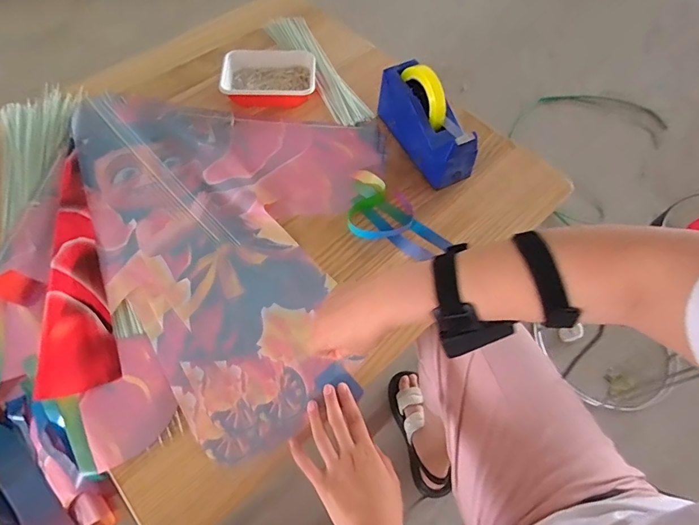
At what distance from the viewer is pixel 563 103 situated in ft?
4.594

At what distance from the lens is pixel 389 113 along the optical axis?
0.710m

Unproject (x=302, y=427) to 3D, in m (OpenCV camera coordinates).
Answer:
(-0.058, 0.202, 0.508)

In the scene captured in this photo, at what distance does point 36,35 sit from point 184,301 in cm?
177.7

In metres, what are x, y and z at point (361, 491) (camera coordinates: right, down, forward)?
(0.013, 0.250, 0.453)

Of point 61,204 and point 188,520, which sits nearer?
point 188,520

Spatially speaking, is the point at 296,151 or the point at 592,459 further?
the point at 296,151

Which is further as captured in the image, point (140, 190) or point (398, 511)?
point (140, 190)

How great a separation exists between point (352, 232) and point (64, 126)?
52.8cm

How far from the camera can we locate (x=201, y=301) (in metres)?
0.569

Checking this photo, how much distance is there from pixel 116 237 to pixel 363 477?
18.53 inches

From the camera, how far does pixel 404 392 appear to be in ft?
3.156

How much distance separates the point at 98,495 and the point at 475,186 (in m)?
0.684

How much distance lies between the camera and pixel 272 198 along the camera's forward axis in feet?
2.178

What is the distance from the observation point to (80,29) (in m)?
1.730

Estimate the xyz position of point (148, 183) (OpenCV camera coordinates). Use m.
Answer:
(-0.316, -0.125, 0.655)

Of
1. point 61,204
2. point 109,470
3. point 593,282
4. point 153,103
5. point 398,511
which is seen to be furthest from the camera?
point 153,103

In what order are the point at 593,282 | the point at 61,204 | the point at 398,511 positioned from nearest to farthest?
the point at 593,282 → the point at 398,511 → the point at 61,204

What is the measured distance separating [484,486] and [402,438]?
50.9 cm

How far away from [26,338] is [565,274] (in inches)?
25.24

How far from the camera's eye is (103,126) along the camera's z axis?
704mm

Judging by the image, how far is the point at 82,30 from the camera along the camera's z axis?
1.731 metres

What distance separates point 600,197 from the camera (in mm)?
1357
